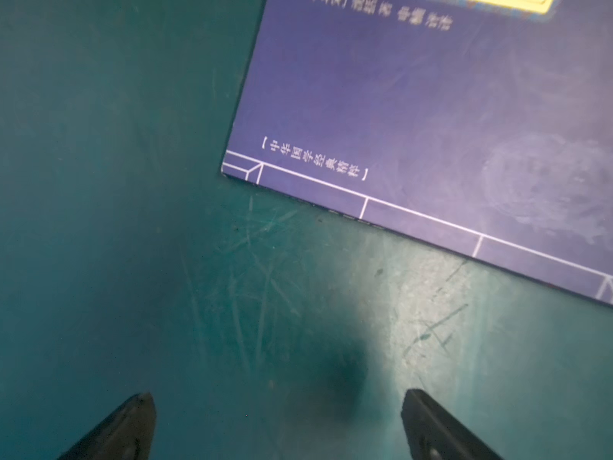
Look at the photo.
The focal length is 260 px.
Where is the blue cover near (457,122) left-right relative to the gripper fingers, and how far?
It comes to 3.0 in to the right.
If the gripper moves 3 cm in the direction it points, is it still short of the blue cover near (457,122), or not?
Yes.
